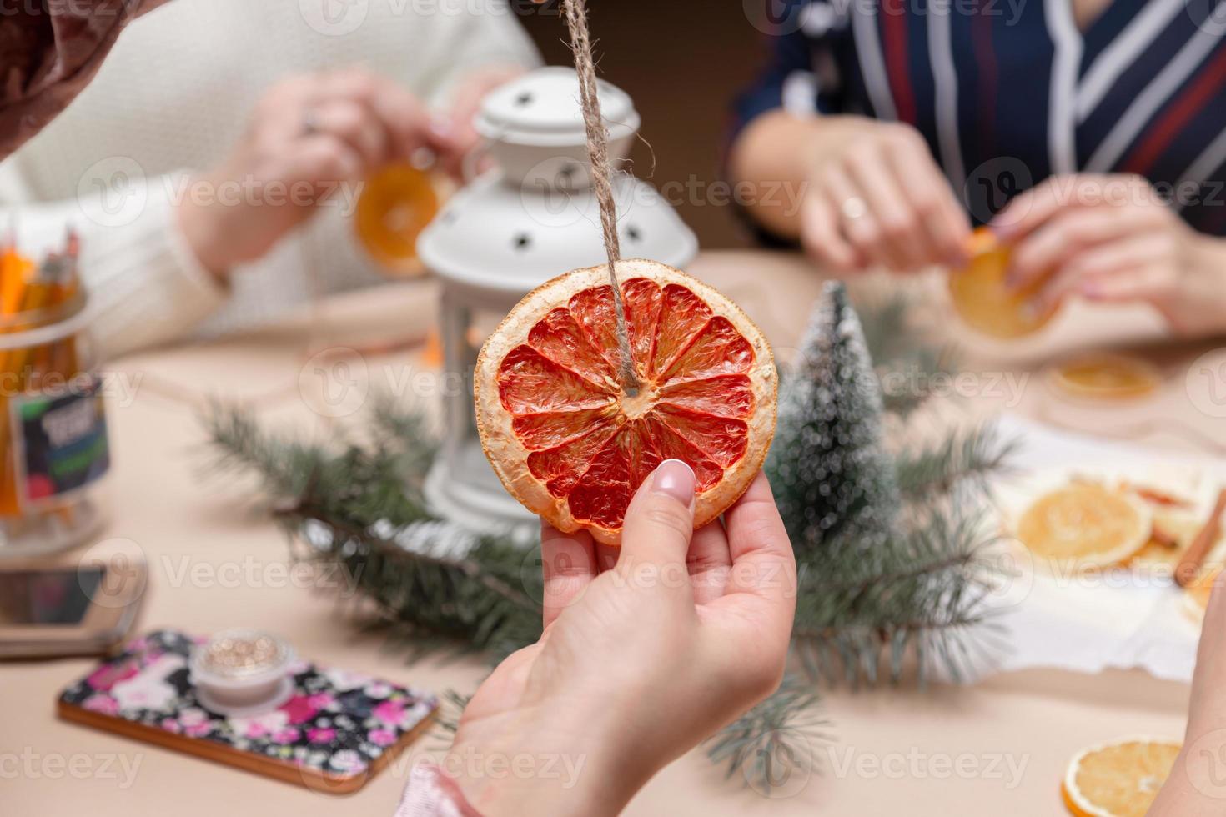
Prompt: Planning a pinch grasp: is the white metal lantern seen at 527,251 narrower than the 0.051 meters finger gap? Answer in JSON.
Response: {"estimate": false}

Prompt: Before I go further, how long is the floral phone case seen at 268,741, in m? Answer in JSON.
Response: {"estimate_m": 0.145}

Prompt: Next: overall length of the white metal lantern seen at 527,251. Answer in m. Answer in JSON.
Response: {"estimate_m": 0.214}

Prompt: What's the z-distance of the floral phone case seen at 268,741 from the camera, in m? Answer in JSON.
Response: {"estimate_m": 0.704}

